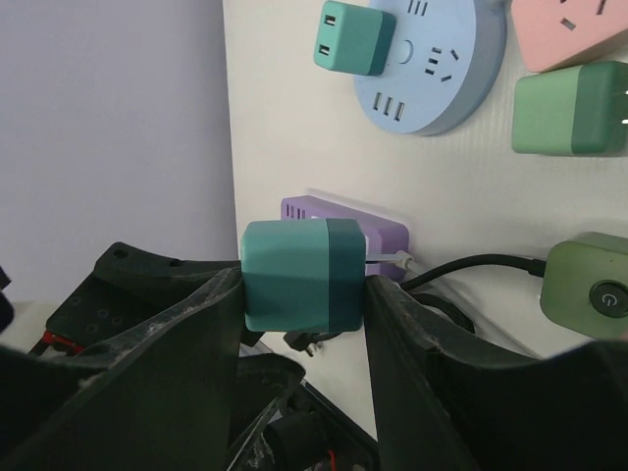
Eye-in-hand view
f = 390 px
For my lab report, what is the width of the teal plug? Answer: 4.3cm
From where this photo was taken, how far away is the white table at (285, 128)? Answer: 45.4cm
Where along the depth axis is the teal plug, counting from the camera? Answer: 13.5cm
